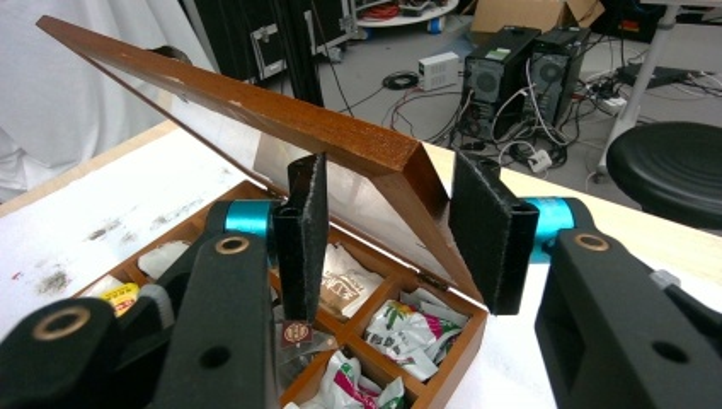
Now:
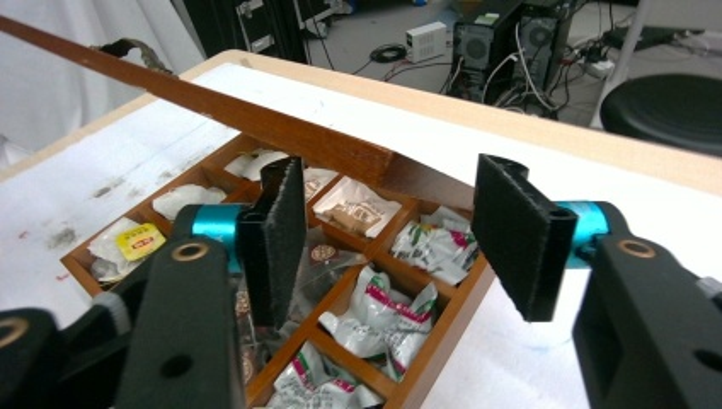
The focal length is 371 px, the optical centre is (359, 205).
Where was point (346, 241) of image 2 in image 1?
[321, 320]
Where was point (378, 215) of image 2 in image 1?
[357, 291]
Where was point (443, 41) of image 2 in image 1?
[455, 71]
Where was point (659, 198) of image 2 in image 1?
hidden
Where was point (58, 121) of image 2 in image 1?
[75, 137]
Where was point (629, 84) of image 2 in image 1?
[637, 130]
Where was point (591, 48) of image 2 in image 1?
[603, 85]
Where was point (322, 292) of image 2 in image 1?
[293, 375]
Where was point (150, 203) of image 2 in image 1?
[136, 260]
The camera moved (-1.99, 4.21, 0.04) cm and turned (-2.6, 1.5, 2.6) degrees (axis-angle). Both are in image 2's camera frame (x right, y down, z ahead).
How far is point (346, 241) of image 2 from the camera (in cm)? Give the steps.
In image 1: (321, 320)
Lens distortion: small
Without the rotation = (321, 320) rotated by (2.6, -1.5, -2.6) degrees = (317, 304)
Shift in y = 304 − 241 = 63 px
Pixels from centre = 304 − 205 = 99 px
Depth = (focal length × move down − pixels from centre × move ahead) ÷ shift = (371 × 4.21 − 99 × 0.04) ÷ 63 = (1561.91 − 3.96) ÷ 63 = 1557.95 ÷ 63 = 24.7 cm
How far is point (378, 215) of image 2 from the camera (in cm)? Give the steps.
In image 1: (357, 291)
Lens distortion: small
Without the rotation = (357, 291) rotated by (2.6, -1.5, -2.6) degrees = (351, 274)
Shift in y = 274 − 215 = 59 px
Pixels from centre = 274 − 205 = 69 px
Depth = (focal length × move down − pixels from centre × move ahead) ÷ shift = (371 × 4.21 − 69 × 0.04) ÷ 59 = (1561.91 − 2.76) ÷ 59 = 1559.15 ÷ 59 = 26.4 cm
